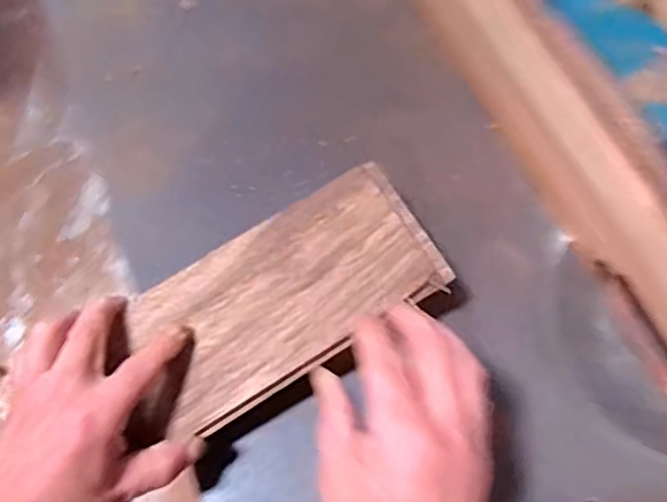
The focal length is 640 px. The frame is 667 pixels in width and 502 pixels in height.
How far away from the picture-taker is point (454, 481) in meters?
0.30

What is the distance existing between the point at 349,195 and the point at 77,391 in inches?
8.35

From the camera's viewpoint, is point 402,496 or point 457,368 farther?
point 457,368

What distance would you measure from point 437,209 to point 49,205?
1104 mm

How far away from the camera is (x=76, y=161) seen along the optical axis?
4.530ft

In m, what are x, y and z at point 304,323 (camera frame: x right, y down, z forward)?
(-0.019, 0.048, 0.421)

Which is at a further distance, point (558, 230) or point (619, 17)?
point (558, 230)

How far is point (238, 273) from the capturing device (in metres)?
0.43

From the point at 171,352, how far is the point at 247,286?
66mm

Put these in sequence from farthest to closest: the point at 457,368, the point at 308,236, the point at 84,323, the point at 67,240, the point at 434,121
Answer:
1. the point at 67,240
2. the point at 434,121
3. the point at 308,236
4. the point at 84,323
5. the point at 457,368

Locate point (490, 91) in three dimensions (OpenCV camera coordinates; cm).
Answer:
(12.2, -12.4, 49.9)

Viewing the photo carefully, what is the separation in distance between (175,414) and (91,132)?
3.741 ft

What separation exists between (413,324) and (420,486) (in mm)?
84

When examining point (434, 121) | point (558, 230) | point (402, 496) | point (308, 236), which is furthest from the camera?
point (434, 121)

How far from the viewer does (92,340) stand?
1.282 ft

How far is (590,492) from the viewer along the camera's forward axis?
0.43 meters

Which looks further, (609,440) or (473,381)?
(609,440)

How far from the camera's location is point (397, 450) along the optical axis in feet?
1.00

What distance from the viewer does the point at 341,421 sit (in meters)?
0.33

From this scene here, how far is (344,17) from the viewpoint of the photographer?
23.38 inches

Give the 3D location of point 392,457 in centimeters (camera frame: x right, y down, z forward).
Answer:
(2.8, 9.8, 30.5)

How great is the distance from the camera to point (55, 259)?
1358 millimetres

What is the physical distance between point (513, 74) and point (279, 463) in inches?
12.53
